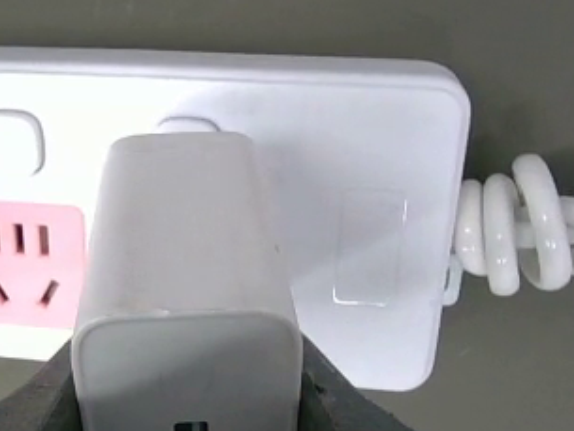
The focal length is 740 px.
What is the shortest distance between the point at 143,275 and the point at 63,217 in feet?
0.261

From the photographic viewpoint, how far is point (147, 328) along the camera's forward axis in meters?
0.095

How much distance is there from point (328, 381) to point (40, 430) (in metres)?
0.044

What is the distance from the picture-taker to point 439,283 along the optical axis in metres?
0.177

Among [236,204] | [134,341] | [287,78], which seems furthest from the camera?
[287,78]

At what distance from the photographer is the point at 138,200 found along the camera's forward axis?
12.0cm

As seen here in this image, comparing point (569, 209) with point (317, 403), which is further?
point (569, 209)

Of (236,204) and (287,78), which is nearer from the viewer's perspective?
(236,204)

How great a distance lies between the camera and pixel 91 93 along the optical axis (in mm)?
163

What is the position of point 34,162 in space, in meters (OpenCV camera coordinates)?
(-0.059, -0.012, 0.168)

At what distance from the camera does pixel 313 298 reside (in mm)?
178

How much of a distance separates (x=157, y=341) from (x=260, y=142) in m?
0.078

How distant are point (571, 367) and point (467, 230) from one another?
69mm

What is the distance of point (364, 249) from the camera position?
17.3 cm

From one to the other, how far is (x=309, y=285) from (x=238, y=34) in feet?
0.213

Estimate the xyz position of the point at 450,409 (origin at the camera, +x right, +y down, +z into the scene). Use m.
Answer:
(0.048, 0.058, 0.223)

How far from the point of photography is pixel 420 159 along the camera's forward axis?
0.166 metres

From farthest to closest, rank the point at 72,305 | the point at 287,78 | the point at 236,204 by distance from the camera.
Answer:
the point at 72,305 → the point at 287,78 → the point at 236,204

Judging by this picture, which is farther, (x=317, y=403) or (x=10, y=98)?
(x=10, y=98)

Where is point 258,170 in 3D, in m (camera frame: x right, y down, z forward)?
(-0.005, -0.008, 0.137)

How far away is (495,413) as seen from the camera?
0.223 meters

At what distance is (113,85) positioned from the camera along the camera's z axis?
0.533 feet

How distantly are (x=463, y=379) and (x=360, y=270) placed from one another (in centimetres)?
6.7
